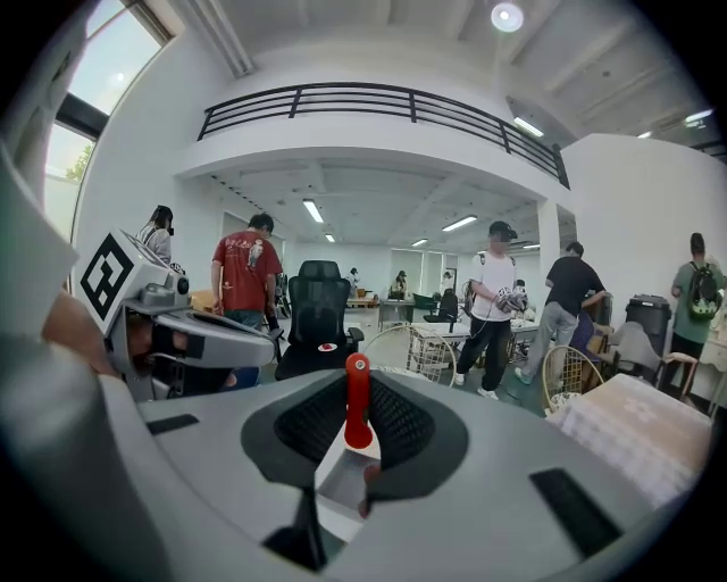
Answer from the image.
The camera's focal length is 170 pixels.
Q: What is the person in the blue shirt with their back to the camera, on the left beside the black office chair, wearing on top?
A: The shirt on that person is red, not blue.
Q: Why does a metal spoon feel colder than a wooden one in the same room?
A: Metal conducts heat away from your hand faster than wood does.
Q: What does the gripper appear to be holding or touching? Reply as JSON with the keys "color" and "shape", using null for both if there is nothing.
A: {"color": "red", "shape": "long and narrow with a rounded end"}
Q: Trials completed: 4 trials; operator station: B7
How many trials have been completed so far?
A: 4 trials have been completed so far.
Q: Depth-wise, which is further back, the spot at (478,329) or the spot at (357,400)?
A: The spot at (478,329)
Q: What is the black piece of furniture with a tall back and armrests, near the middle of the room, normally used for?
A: Sitting on
